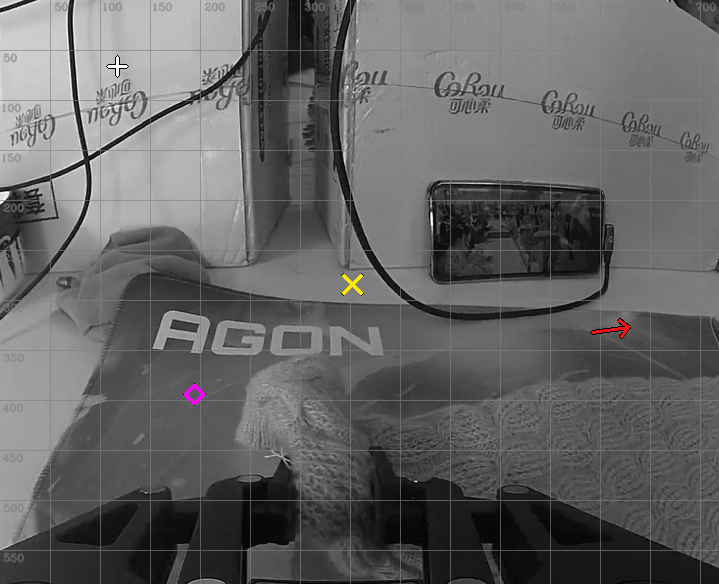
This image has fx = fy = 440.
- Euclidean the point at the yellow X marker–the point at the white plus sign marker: 238 mm
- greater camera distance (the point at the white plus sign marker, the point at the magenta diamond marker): the point at the white plus sign marker
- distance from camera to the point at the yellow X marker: 315 mm
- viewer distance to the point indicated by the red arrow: 279 mm
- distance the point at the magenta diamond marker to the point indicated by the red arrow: 287 mm
